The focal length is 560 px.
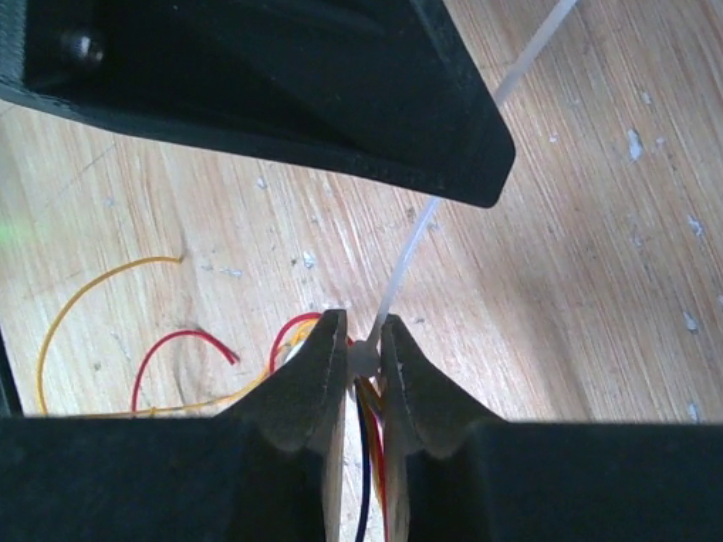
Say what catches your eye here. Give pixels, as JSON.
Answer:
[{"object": "white zip tie", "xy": [364, 362]}]

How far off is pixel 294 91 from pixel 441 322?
11.2 centimetres

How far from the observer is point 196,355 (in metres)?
0.238

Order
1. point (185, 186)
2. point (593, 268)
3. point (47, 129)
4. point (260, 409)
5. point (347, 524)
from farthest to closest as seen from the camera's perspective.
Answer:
point (47, 129) → point (185, 186) → point (347, 524) → point (593, 268) → point (260, 409)

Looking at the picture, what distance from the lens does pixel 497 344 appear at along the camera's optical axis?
0.177 m

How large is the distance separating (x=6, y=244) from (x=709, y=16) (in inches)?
12.61

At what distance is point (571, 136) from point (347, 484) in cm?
14.4

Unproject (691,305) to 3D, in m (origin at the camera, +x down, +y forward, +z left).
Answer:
(0.010, 0.151, -0.092)

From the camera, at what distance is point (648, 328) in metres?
0.157

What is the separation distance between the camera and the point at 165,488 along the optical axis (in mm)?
32

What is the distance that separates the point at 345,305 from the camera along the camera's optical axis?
20.2 centimetres

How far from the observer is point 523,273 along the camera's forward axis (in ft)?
0.564

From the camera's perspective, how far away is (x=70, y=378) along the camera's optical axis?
0.278 m

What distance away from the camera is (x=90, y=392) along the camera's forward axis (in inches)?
10.72

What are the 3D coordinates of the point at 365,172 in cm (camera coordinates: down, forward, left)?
(-1.7, 9.7, -0.1)

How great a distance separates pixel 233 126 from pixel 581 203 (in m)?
0.112

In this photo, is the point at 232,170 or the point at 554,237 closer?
the point at 554,237

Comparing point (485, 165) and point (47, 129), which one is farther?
point (47, 129)
